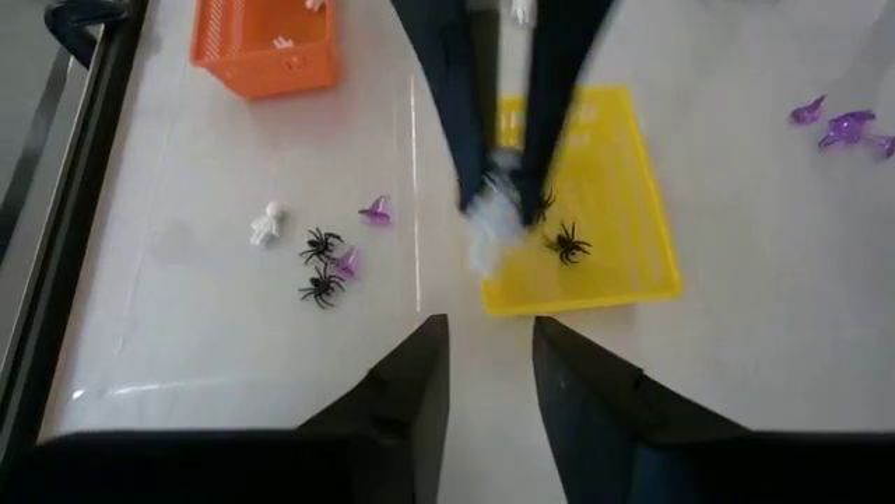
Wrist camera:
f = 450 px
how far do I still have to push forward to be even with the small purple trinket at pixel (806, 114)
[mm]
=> Approx. 273mm
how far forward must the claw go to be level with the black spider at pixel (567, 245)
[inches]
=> Approx. 8in
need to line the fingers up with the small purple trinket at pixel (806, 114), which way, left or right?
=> Right
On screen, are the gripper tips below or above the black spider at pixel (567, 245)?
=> Below
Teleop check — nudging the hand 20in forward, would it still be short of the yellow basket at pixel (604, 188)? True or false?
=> False
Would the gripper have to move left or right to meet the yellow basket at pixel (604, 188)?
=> Right
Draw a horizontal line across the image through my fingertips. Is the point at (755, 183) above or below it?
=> Above
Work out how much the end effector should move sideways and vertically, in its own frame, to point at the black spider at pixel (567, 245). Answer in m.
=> 0.07m right / 0.05m down
